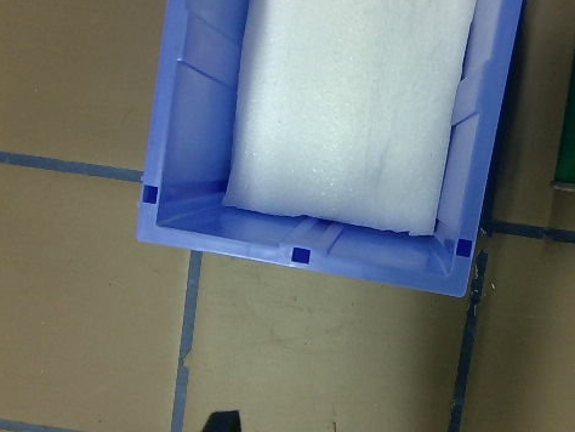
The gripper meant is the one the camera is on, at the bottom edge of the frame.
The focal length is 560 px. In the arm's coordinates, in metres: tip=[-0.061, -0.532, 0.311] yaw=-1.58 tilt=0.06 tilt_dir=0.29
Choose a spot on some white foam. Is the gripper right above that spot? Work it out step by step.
White foam: at (359, 11)
Spot straight below the gripper: (389, 268)
Gap right in the image ≈ -0.018 m
Gap up in the image ≈ 0.201 m
Image right, in the arm's axes = (cos(yaw), sin(yaw)) = (cos(-1.58), sin(-1.58)) = (-0.009, -1.000)
Image up, in the arm's axes = (-sin(yaw), cos(yaw)) = (1.000, -0.009)
Move = gap right × image right + gap up × image up = -0.018 × (-0.009, -1.000) + 0.201 × (1.000, -0.009) = (0.201, 0.016) m
New position = tip + move = (-0.061, -0.532) + (0.201, 0.016) = (0.140, -0.516) m
Distance to move = √(0.201² + 0.016²) = 0.202 m
Lined up (within 0.02 m)? 0.202 ≥ 0.02, so no
